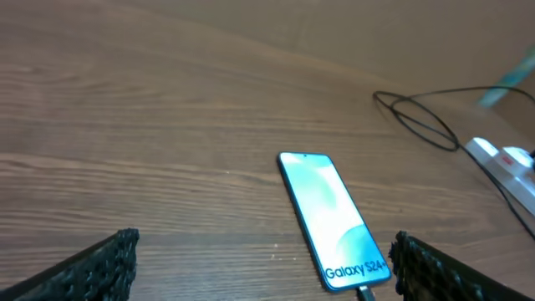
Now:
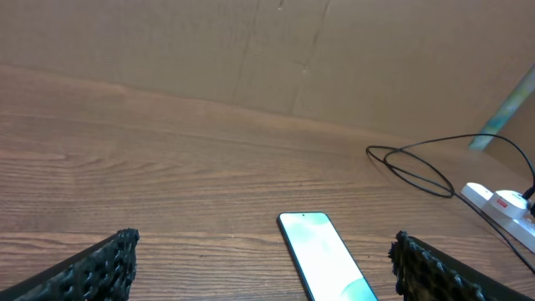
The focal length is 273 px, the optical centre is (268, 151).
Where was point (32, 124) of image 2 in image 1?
out of view
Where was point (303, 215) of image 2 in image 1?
[305, 156]
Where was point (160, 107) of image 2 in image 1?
[149, 26]
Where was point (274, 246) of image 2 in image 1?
[272, 186]
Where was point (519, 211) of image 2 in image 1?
[523, 169]
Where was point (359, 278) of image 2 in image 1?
[359, 224]
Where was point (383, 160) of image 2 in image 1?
[390, 106]
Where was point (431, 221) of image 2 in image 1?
[434, 173]
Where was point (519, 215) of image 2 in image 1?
[522, 173]
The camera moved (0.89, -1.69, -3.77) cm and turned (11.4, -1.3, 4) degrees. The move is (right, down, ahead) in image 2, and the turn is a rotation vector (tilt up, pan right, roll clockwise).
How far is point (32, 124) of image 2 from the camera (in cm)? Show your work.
Match in image 1: out of view, so can't triangulate
Estimated depth ≈ 36.8 cm
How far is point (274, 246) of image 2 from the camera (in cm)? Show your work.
Match in image 1: (272, 186)
Lens distortion: small
Without the rotation = (272, 186) rotated by (-11.4, 1.3, -4) degrees = (283, 243)
Shift in x = 283 - 274 = 9 px, too small to triangulate
Estimated depth ≈ 31.6 cm
